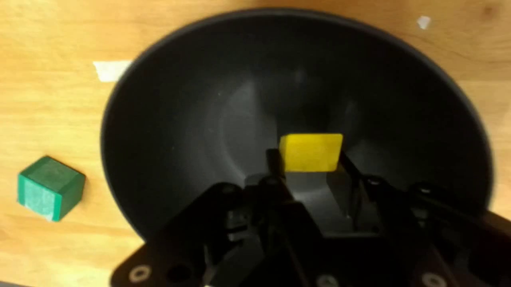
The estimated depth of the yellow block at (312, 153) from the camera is 14.3 centimeters.
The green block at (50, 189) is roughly 5.0 centimeters across.
